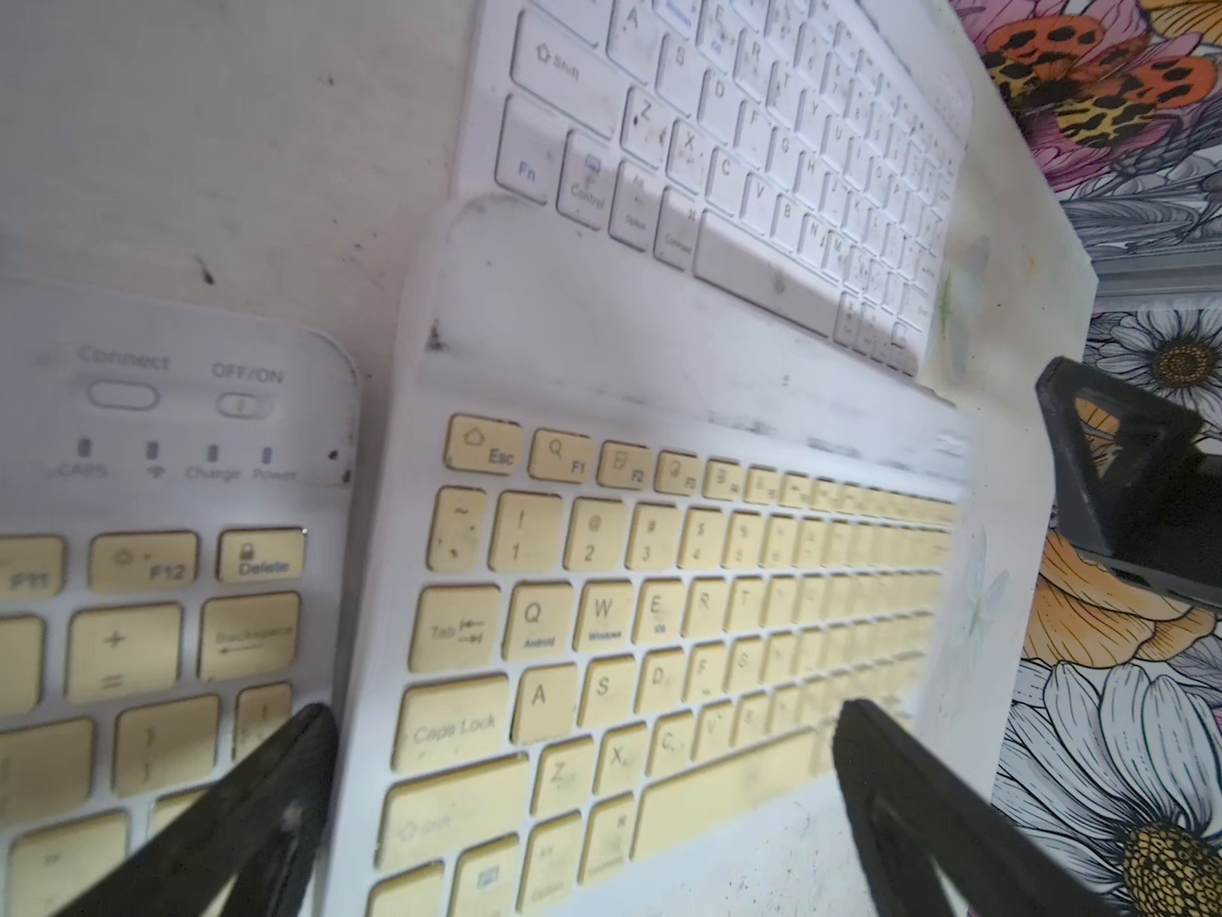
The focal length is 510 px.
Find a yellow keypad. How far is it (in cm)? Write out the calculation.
Location: (668, 603)
Endpoints: (655, 643), (666, 580)
Size in the image = √((666 - 655)² + (643 - 580)²) = 64 px
True size ≈ 1.5 cm
Distance = focal length × true size / size in the image = 510 × 1.5 / 64 = 12.0 cm
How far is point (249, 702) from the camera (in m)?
0.098
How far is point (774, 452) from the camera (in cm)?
14.3
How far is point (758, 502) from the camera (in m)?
0.142
